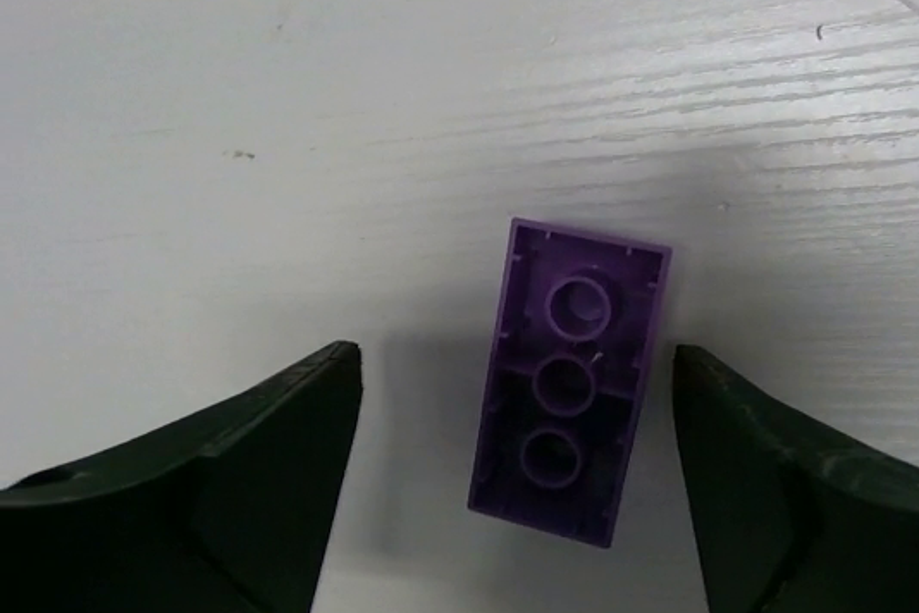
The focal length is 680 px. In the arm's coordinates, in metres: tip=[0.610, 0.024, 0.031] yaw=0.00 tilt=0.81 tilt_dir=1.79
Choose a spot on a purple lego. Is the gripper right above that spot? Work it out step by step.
Purple lego: at (579, 307)
Going straight down, the gripper lands at: (513, 359)
Gap right in the image ≈ 0.014 m
Gap up in the image ≈ 0.012 m
Image right, in the arm's axes = (cos(yaw), sin(yaw)) = (cos(0.00), sin(0.00)) = (1.000, 0.000)
Image up, in the arm's axes = (-sin(yaw), cos(yaw)) = (0.000, 1.000)
Move = gap right · image right + gap up · image up = 0.014 · (1.000, 0.000) + 0.012 · (0.000, 1.000) = (0.014, 0.012) m
Goal = tip + move = (0.610, 0.024) + (0.014, 0.012) = (0.624, 0.036) m
Distance to move = √(0.014² + 0.012²) = 0.018 m
Lined up (within 0.02 m)? 0.018 < 0.02, so yes
